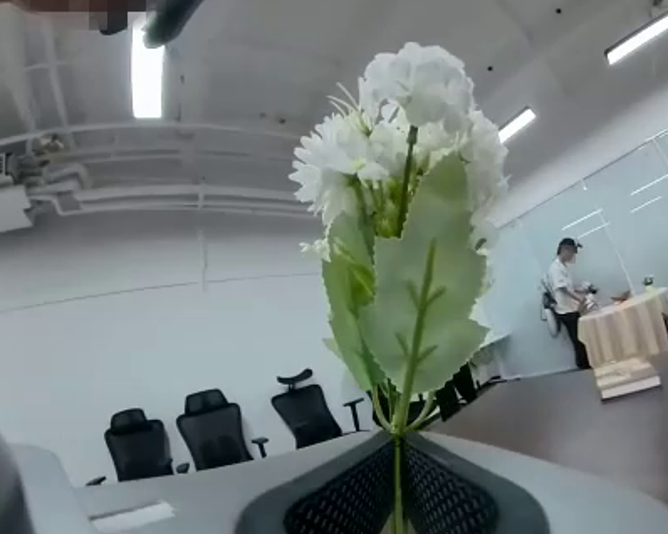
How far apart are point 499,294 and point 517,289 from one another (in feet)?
1.08

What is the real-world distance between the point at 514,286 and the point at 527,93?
2.75 metres

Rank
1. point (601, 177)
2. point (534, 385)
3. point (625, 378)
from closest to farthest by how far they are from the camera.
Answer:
point (625, 378), point (534, 385), point (601, 177)

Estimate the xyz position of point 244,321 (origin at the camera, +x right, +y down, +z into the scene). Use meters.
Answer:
(-0.864, 0.498, 2.405)

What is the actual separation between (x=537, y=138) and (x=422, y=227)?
4300 millimetres

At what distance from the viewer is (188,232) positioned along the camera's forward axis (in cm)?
258.2

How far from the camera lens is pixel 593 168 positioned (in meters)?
2.08

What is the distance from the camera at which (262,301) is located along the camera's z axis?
2.56m

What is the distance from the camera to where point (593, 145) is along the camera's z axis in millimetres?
2055

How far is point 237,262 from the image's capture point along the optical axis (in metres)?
2.64

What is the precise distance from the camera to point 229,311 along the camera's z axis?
2394mm

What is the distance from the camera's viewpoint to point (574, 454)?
25.0 cm

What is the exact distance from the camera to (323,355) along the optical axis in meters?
2.52

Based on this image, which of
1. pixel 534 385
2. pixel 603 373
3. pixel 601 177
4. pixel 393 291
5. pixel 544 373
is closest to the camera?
pixel 393 291

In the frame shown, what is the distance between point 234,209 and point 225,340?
3.978ft

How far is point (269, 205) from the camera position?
2.57 m

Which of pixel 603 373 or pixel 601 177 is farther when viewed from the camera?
pixel 601 177

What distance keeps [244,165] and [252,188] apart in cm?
88.0

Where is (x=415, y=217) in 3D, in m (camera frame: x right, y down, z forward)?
(0.031, -0.020, 0.096)

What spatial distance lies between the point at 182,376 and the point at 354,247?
2457 millimetres

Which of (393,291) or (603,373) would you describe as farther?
(603,373)

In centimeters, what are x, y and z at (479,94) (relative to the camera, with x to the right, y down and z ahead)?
(162.3, -218.7, 250.9)

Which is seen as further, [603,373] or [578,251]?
[578,251]
